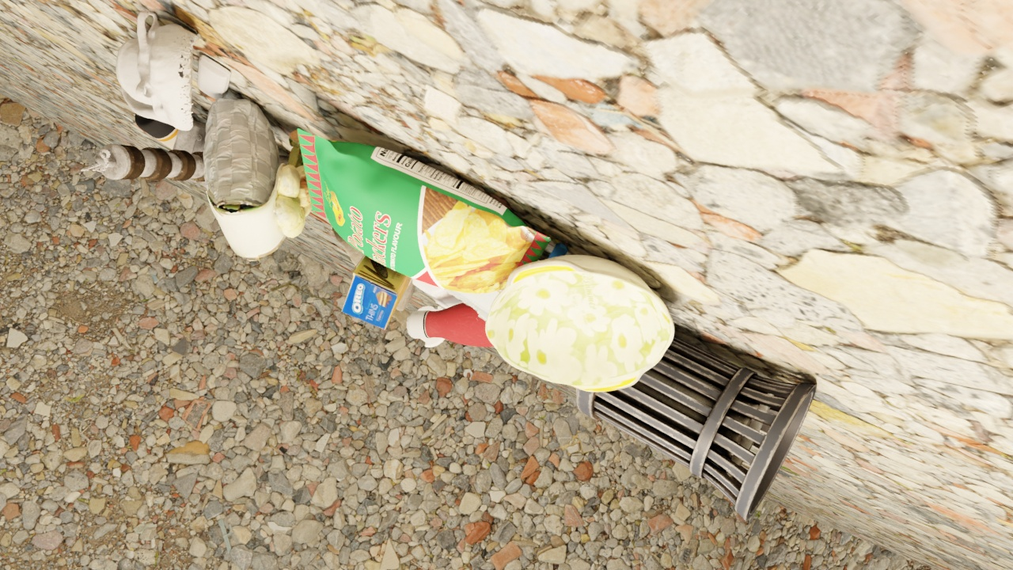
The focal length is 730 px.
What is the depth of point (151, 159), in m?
0.878
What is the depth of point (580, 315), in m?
0.721
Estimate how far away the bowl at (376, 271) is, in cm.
119.5
